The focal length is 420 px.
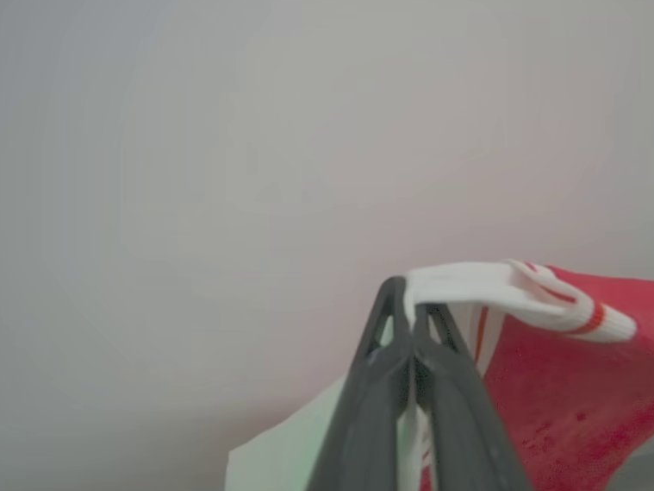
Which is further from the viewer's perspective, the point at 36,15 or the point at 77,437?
the point at 77,437

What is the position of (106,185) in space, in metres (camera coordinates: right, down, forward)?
(-0.119, -0.033, 0.253)

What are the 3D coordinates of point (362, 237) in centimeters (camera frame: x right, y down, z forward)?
(2.4, -0.5, 29.4)

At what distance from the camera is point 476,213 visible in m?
0.303

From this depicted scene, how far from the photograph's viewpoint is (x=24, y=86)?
0.743 feet

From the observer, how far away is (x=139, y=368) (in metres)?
0.310

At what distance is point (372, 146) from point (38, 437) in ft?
0.980

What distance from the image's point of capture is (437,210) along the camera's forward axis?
29.6 centimetres

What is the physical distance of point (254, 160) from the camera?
25.9cm

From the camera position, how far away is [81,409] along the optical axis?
318 millimetres

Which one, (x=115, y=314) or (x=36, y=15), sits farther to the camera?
(x=115, y=314)

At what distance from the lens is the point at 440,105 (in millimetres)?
265

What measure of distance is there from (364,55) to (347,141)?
5.2cm

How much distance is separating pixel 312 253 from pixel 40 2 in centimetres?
19.1

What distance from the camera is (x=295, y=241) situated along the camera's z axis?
28.7 cm

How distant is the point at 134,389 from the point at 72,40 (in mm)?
219

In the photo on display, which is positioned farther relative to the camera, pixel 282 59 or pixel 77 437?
pixel 77 437

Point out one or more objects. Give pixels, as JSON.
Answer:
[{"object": "garment", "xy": [602, 376]}]
